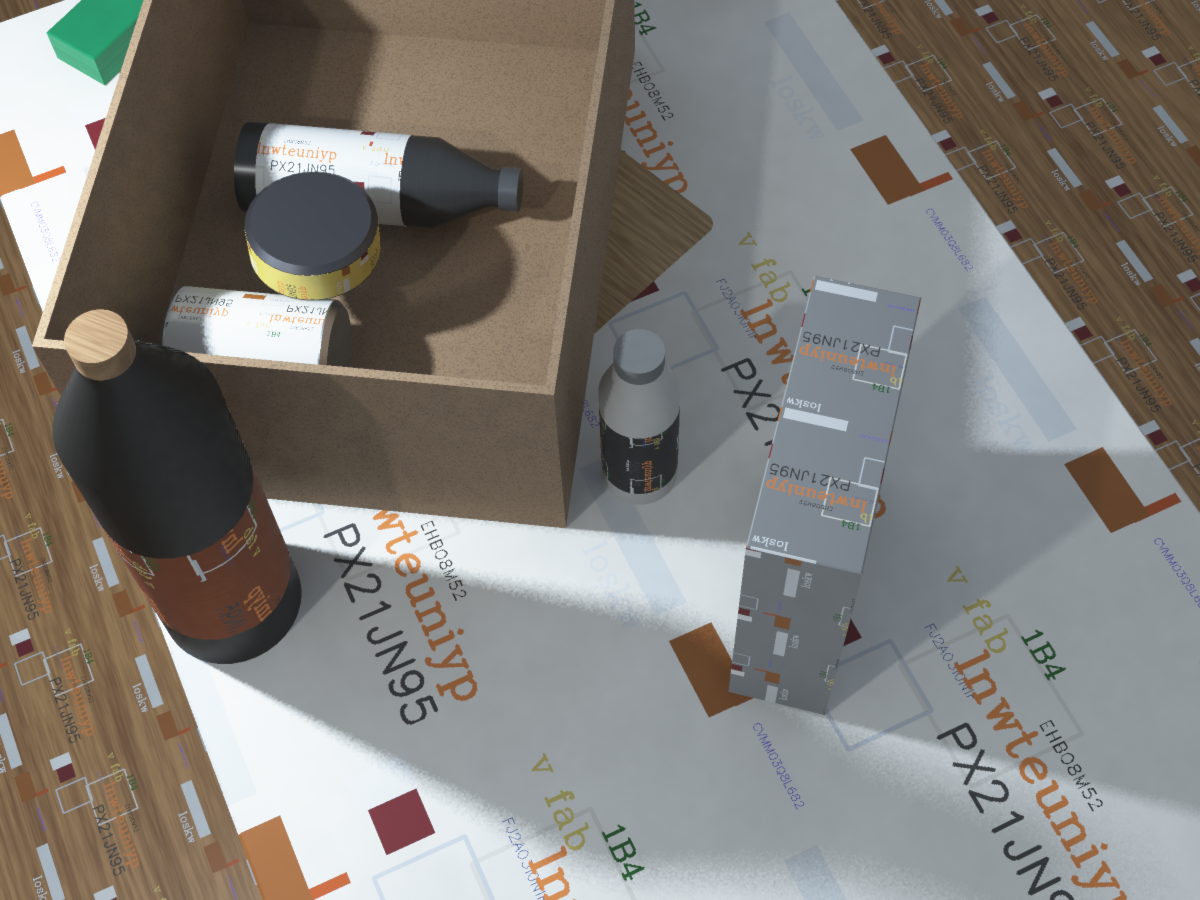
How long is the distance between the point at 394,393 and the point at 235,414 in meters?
0.110

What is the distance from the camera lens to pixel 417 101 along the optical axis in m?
1.285

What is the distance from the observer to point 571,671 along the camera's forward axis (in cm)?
107.3

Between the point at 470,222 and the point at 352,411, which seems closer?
the point at 352,411

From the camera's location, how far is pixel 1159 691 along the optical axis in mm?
1058

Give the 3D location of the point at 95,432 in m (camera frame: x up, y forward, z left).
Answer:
(0.009, 0.857, 0.248)

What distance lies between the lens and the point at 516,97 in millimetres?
1285

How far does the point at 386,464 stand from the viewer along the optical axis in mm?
1070

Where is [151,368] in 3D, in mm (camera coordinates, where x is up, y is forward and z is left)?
(40, 855, 220)

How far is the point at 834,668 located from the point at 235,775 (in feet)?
1.192

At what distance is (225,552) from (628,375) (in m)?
0.248

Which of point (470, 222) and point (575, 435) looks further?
point (470, 222)

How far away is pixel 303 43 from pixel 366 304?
24.3cm

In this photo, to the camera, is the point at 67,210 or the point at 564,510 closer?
the point at 564,510

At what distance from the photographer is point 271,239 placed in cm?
110.8

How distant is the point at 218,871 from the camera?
6.122ft

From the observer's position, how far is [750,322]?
119.1cm
